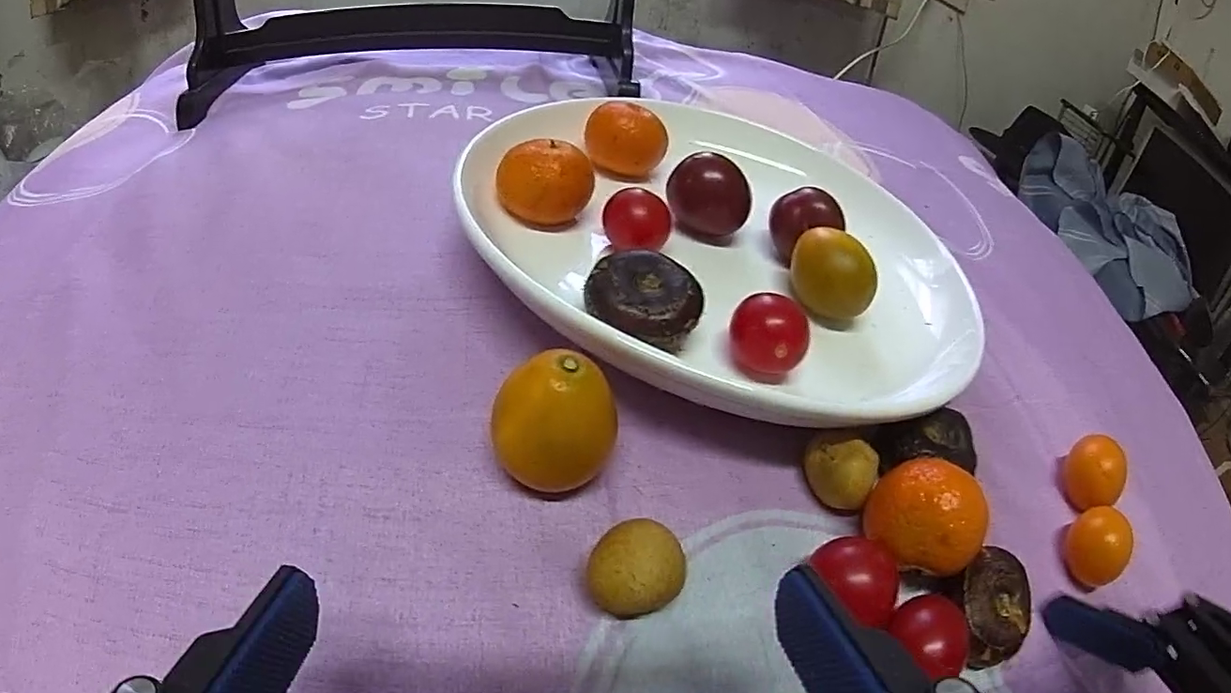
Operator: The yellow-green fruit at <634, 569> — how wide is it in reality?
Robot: about 2.6 centimeters
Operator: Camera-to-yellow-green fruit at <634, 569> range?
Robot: about 14.0 centimeters
